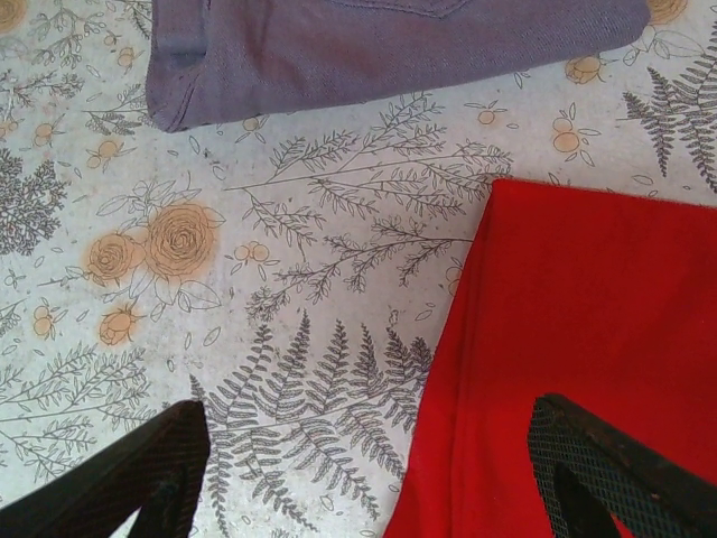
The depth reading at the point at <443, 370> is 0.198 metres.
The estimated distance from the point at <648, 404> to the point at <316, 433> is 0.146 metres.
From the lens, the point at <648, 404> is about 0.181 metres away.
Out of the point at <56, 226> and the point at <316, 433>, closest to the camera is the point at <316, 433>.
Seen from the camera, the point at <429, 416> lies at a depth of 0.195 metres.
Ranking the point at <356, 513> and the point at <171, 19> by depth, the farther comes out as the point at <171, 19>.
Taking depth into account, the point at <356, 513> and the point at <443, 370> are 0.077 metres apart.
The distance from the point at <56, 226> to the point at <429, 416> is 0.232 metres.
